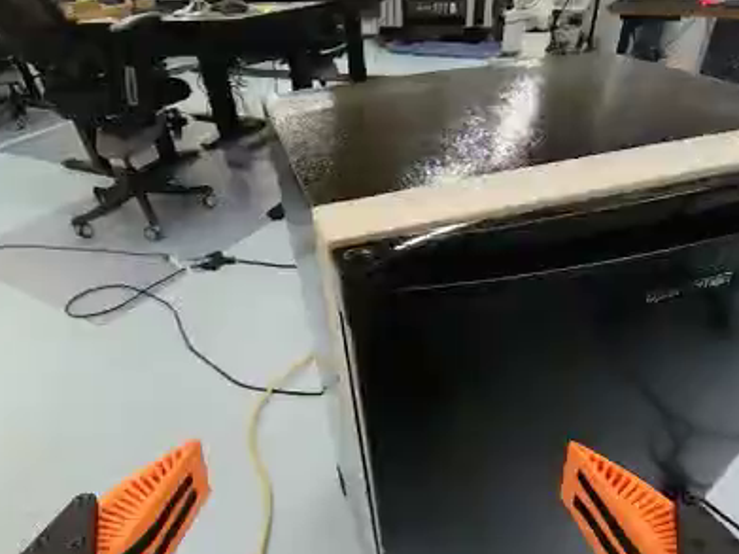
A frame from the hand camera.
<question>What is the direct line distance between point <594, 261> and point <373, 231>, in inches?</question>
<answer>approx. 5 in</answer>
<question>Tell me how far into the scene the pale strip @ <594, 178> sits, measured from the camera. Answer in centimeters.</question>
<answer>approx. 30 cm</answer>
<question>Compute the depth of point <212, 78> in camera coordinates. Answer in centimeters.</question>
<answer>approx. 334 cm</answer>
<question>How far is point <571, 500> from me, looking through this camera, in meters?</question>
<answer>approx. 0.16 m</answer>
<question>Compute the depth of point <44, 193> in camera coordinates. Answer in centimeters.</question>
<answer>approx. 287 cm</answer>
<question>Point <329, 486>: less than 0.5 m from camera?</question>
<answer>no</answer>
